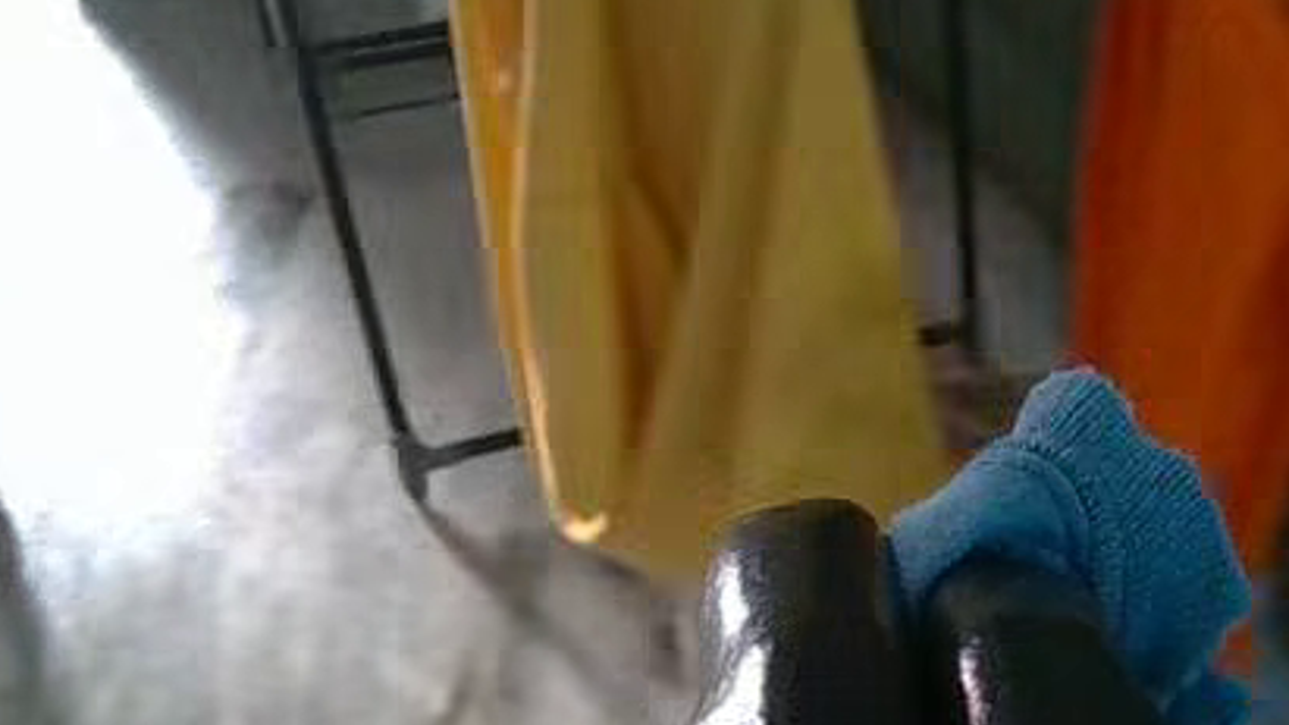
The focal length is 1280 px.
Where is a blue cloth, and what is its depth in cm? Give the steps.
Position in the image: (1092, 516)
Edges: (975, 456), (1244, 715)
Size in pixels = √((1244 − 975)² + (715 − 456)²) = 373 px
Actual size ≈ 2.8 cm
Distance from the camera = focal length × actual size ÷ size in pixels = 1280 × 2.8 ÷ 373 = 9.6 cm
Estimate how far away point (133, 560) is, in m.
1.039
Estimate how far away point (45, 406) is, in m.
1.168
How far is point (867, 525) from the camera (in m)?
0.092
